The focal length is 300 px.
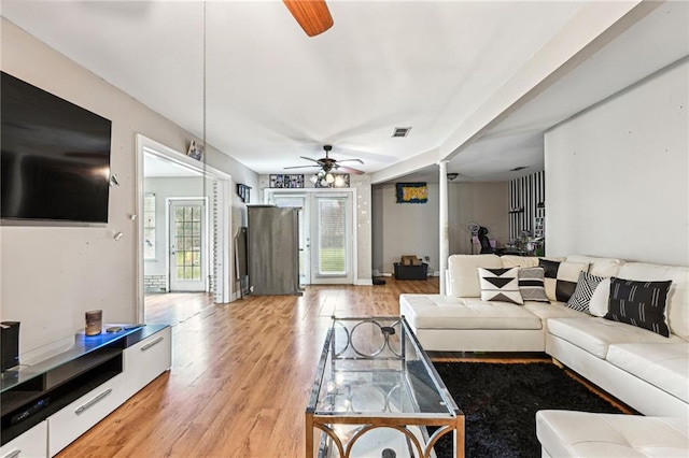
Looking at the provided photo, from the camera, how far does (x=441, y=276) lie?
15.6ft

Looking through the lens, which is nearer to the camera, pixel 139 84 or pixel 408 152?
pixel 139 84

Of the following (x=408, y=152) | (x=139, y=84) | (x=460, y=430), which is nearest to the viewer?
(x=460, y=430)

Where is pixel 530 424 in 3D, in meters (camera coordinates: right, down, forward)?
(1.14, 1.20, 1.81)

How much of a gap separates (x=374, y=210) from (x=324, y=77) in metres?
5.46

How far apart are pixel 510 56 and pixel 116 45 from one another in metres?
2.83

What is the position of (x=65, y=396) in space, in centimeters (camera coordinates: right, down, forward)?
(-165, 99, 175)

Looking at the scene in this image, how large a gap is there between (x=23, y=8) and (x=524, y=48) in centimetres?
317

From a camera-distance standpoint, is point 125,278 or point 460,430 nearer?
point 460,430

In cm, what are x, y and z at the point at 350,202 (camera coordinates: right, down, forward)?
(14, -60, 674)

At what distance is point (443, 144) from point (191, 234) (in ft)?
17.6

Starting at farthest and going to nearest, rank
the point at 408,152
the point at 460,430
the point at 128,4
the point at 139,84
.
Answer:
the point at 408,152, the point at 139,84, the point at 128,4, the point at 460,430

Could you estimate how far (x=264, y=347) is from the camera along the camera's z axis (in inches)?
122

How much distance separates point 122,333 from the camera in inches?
89.8

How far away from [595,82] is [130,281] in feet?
15.3

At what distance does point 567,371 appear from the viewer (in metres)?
2.48

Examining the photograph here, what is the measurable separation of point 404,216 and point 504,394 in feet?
19.6

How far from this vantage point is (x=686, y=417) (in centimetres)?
138

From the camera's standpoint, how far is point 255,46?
2.08 meters

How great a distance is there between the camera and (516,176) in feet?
23.6

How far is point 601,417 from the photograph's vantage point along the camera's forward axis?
1275 millimetres

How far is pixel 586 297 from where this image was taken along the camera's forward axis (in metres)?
2.69

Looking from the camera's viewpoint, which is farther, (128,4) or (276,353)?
(276,353)
